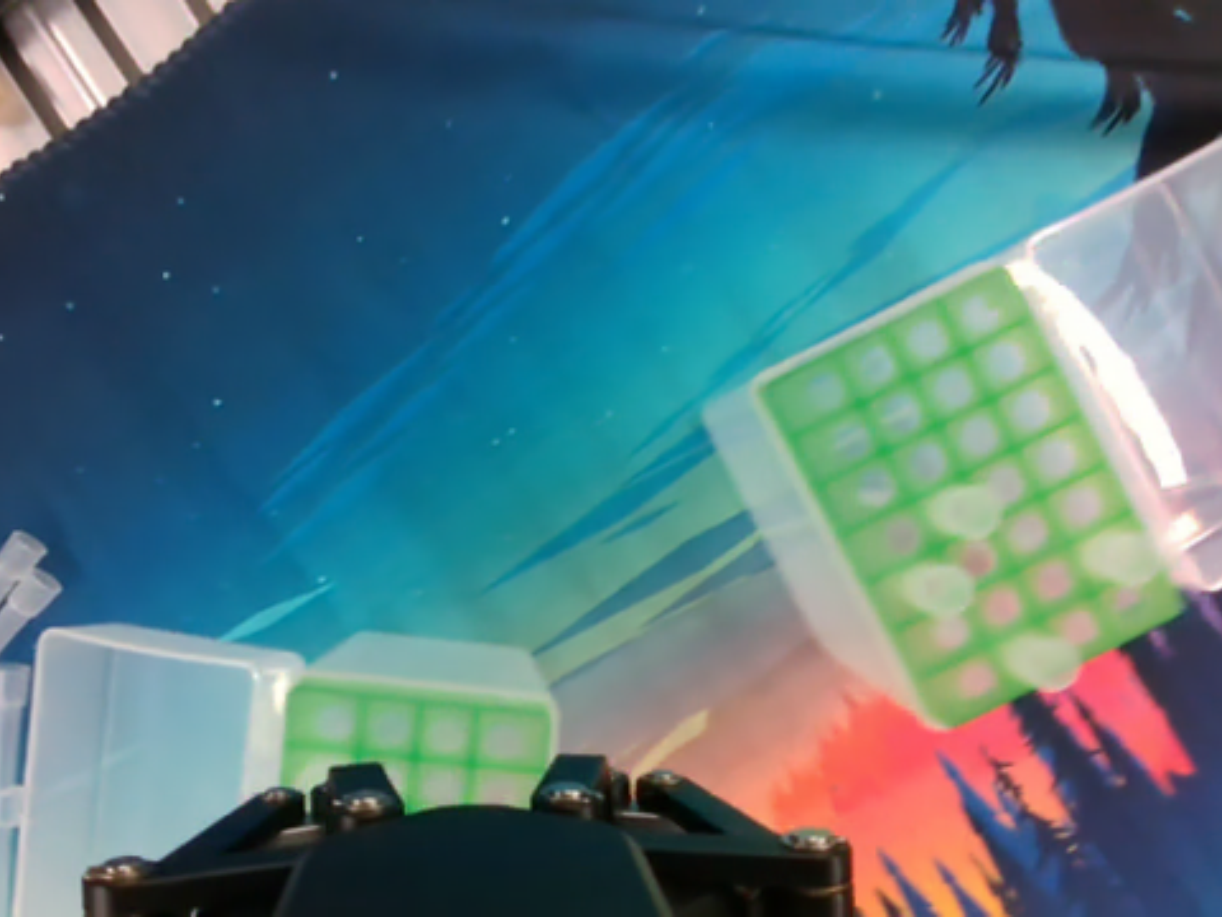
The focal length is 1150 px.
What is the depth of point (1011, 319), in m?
0.357
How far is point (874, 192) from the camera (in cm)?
48.9
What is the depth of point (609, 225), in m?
0.492
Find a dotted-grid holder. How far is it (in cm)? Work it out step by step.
Pixel: (958, 480)
Endpoints: (874, 319), (1065, 678)
Size in the image = √((1065 − 874)² + (678 − 319)²) = 407 px
True size ≈ 12.2 cm
Depth = focal length × true size ÷ size in the image = 1150 × 12.2 ÷ 407 = 34.5 cm
